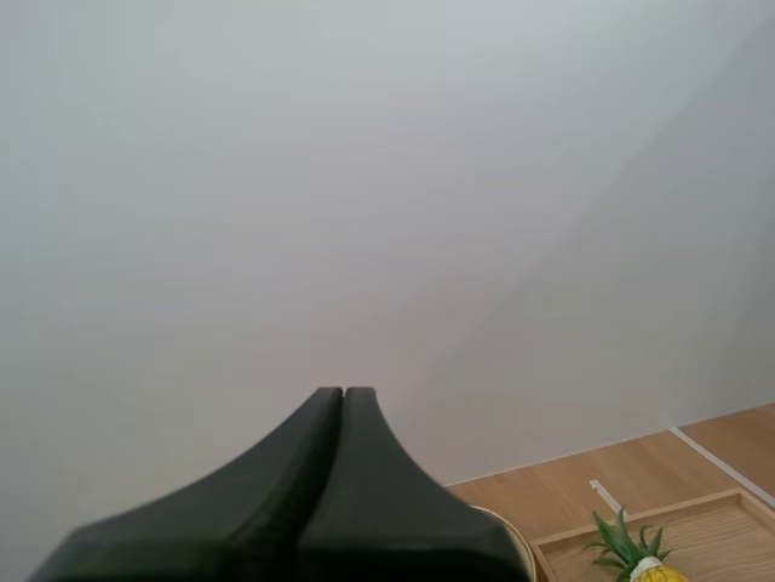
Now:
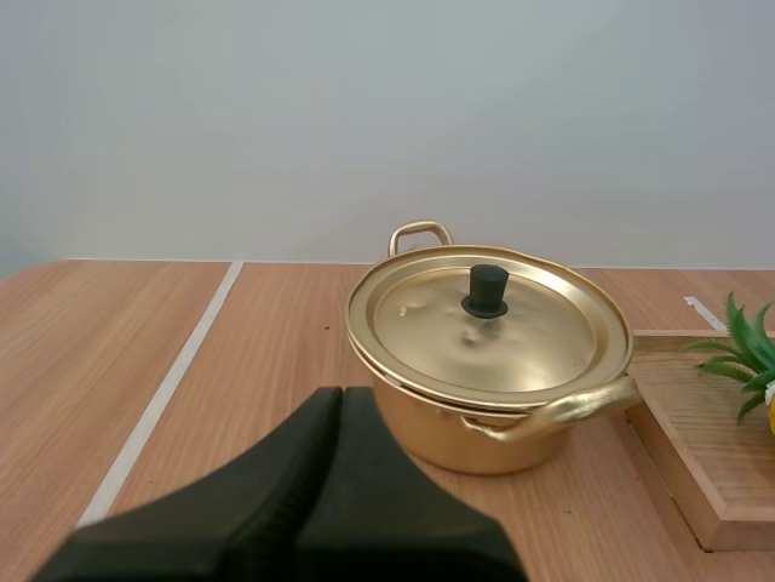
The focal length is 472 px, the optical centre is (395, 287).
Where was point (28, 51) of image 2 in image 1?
[98, 427]
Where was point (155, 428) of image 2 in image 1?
out of view
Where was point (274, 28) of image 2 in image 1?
[265, 376]
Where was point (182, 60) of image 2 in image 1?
[204, 407]
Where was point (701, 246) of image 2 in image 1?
[594, 433]
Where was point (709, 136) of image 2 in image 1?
[568, 367]
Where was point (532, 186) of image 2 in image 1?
[462, 425]
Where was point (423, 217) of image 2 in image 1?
hidden
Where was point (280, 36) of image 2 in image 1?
[270, 380]
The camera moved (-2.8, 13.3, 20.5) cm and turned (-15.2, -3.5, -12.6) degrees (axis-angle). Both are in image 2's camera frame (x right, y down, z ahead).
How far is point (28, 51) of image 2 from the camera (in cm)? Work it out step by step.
Match in image 1: (98, 427)
Lens distortion: small
Without the rotation = (98, 427) rotated by (15.2, 3.5, 12.6) degrees = (135, 236)
Disparity in y = 236 - 51 = 185 px
Pixels from centre = 236 - 287 = -51 px
Depth = (focal length * move down - pixels from centre * move ahead) / disparity = (472 * 13.3 - (-51) * 20.5) / 185 = (6277.6 - (-1045.5)) / 185 = 7323.1 / 185 = 39.6 cm
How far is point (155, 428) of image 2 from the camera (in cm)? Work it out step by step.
Match in image 1: out of view, so can't triangulate
Depth by eye ≈ 29.8 cm
